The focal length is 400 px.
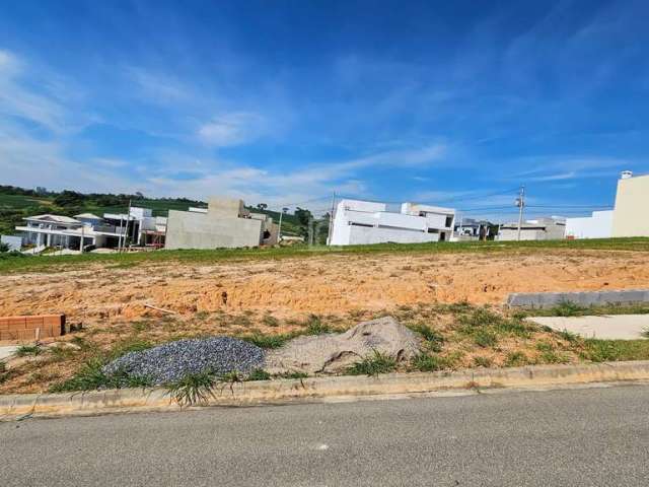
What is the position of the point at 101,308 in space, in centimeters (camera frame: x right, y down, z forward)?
(-444, 130, 797)

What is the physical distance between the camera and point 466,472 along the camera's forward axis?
2848 millimetres

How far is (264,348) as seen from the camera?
5488mm

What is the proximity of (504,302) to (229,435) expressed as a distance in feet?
20.8

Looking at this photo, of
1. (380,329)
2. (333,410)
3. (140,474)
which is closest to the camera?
(140,474)

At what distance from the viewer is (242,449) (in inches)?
127

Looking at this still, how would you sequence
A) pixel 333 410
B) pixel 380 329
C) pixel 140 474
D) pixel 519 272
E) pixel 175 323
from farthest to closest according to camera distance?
pixel 519 272
pixel 175 323
pixel 380 329
pixel 333 410
pixel 140 474

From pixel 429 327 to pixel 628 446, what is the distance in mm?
3276

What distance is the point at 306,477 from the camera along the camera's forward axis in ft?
9.30

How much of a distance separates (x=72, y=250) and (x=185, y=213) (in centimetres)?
2746

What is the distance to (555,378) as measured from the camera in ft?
15.1

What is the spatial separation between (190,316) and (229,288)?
227cm

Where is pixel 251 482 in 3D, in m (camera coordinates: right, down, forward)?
(-0.51, 1.66, 2.79)

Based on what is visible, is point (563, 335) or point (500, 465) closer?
point (500, 465)

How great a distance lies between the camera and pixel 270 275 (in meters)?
12.2

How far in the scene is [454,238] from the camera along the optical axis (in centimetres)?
6016

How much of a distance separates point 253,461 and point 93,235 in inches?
2797

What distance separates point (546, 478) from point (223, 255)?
64.5 ft

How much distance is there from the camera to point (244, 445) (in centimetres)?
329

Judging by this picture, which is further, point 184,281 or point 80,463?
point 184,281

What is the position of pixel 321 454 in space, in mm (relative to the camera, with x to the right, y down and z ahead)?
(-20, 1656, 3146)

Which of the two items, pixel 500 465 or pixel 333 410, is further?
pixel 333 410

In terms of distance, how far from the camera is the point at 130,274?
13258 millimetres
